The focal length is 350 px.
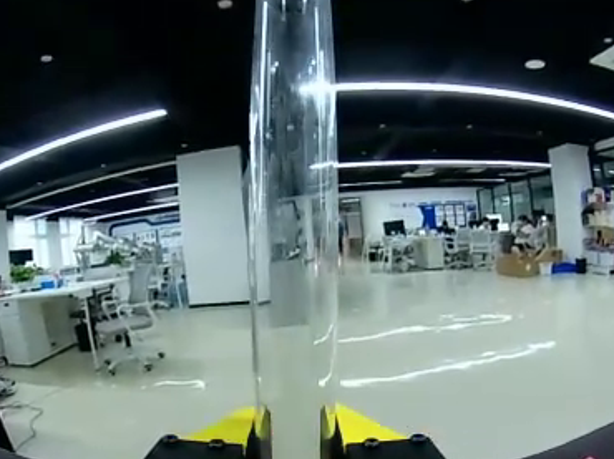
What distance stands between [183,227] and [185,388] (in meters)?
3.117

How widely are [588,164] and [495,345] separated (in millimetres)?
4575

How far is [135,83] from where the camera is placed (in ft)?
9.741

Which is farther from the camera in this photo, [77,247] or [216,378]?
[77,247]

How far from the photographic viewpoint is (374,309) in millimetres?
4030

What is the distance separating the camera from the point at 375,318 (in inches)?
142.10

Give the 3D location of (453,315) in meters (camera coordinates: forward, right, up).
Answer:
(3.462, 1.586, -0.890)

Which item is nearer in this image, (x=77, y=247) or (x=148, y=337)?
(x=148, y=337)

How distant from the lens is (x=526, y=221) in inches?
216.11

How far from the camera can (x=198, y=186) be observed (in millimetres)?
4967

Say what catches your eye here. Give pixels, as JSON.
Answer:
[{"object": "clear glass test tube", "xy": [294, 229]}]

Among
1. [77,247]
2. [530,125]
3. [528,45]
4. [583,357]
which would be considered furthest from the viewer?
[530,125]

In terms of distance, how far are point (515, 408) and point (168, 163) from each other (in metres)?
5.330

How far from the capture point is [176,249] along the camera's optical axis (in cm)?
530.4

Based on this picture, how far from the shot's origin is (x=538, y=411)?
1440 millimetres

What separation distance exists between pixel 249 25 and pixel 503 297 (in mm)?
4189

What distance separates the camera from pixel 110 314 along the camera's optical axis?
2.837m

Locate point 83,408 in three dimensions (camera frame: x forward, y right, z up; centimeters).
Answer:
(177.0, -151.2, -113.8)
